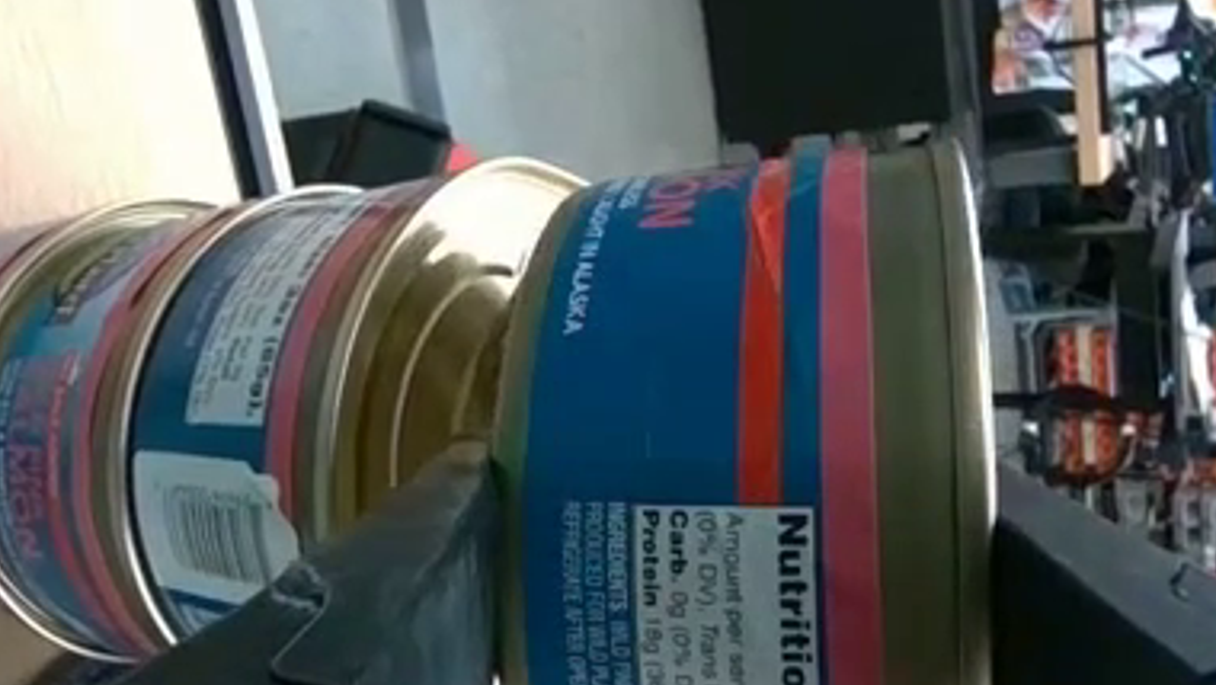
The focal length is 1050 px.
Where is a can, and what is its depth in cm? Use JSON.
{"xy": [334, 299], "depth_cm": 12.7}
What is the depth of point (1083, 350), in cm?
318.2
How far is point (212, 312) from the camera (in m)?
0.14
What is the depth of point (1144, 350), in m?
2.85
